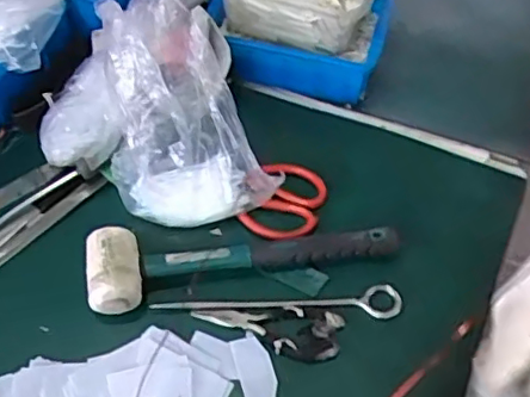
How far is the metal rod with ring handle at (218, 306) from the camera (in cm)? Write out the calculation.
Edge pixels: (151, 304), (403, 304)
Real size: about 22.5 cm
Size in the image = 403 - 151 = 252 px
Focal length: about 690 px
Depth = focal length * real size / size in the image = 690 * 22.5 / 252 = 61.6 cm
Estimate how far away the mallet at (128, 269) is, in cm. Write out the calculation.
Edge pixels: (86, 251), (397, 251)
Real size: about 28.5 cm
Size in the image = 397 - 86 = 311 px
Depth = focal length * real size / size in the image = 690 * 28.5 / 311 = 63.2 cm
